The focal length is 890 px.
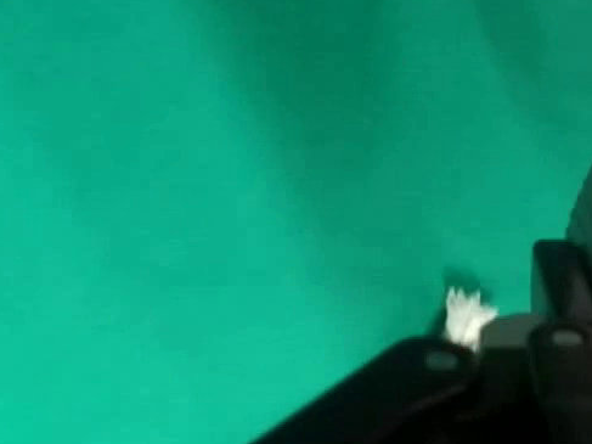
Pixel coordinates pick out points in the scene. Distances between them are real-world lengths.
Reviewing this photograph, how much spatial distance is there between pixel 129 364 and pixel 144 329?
0.015 metres

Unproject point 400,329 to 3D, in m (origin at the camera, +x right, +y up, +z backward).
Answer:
(0.040, -0.041, -0.342)

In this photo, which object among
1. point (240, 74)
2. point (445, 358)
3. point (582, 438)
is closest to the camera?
point (582, 438)

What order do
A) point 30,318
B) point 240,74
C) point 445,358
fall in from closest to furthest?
point 445,358
point 240,74
point 30,318

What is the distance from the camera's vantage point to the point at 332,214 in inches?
12.65

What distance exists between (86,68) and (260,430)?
151 millimetres

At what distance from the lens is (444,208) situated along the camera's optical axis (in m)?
0.322

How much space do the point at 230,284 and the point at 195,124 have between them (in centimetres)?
6.1

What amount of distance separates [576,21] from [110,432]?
22.6 centimetres

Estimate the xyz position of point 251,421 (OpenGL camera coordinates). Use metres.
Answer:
(-0.016, -0.076, -0.353)

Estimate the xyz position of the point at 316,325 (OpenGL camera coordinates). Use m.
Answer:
(0.008, -0.039, -0.339)

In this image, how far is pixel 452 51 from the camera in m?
0.298

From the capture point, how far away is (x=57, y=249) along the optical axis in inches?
12.69

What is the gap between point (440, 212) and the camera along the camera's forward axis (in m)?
0.323

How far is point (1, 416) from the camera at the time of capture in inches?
13.55

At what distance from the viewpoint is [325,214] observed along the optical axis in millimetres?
321

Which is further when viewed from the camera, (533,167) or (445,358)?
(533,167)

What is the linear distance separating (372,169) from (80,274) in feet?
0.350

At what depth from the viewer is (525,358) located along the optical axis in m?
0.123

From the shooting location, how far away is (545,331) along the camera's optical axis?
0.415 feet

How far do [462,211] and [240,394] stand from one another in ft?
0.358

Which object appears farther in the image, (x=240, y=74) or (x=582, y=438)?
(x=240, y=74)

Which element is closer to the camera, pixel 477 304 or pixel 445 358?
pixel 445 358
